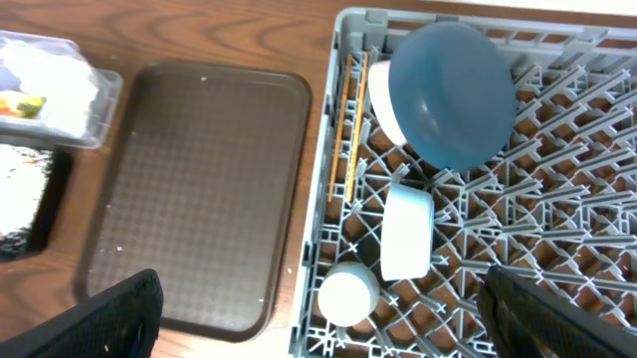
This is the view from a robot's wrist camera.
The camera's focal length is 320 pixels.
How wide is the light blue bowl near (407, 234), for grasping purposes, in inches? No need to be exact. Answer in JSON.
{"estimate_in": 2}

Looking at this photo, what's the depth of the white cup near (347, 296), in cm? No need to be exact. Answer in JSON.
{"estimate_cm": 36}

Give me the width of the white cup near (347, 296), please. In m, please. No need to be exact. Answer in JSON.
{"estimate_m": 0.08}

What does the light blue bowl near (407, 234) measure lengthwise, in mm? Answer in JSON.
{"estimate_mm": 106}

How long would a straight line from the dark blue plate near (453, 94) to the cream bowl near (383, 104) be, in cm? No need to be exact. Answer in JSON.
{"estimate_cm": 8}

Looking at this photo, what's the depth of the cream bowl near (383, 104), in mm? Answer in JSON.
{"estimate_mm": 393}

